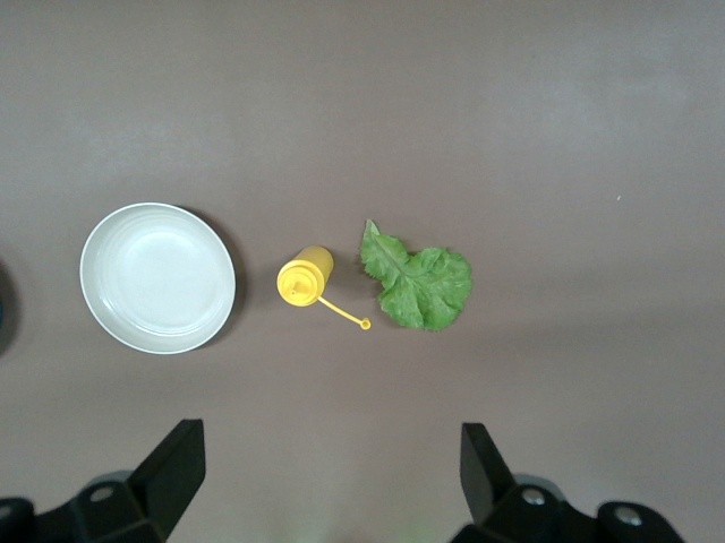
Seen from the wrist camera, if a straight sideways move brings the gripper against the green lettuce leaf, which side of the green lettuce leaf, left or right, gets touched? -> Left
To bring the yellow squeeze bottle @ (303,277) into the middle of the view after focusing on the green lettuce leaf, should I tell the operator to pan right or left? -> Left
